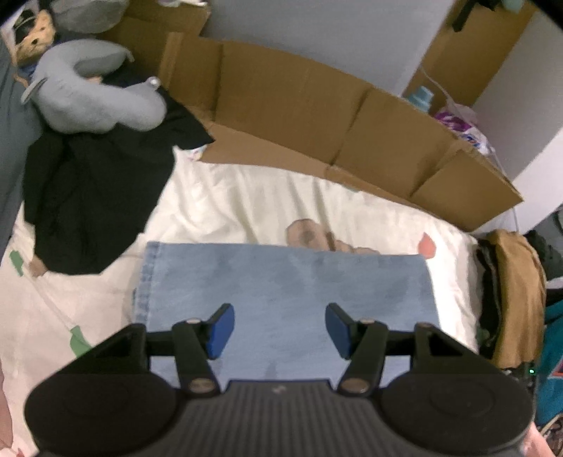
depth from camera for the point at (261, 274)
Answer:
32.9 cm
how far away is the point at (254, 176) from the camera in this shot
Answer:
45.4 cm
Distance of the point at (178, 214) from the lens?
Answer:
37.6 cm
